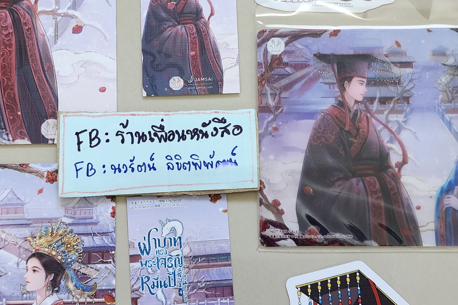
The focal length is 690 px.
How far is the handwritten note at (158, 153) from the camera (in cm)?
31.5
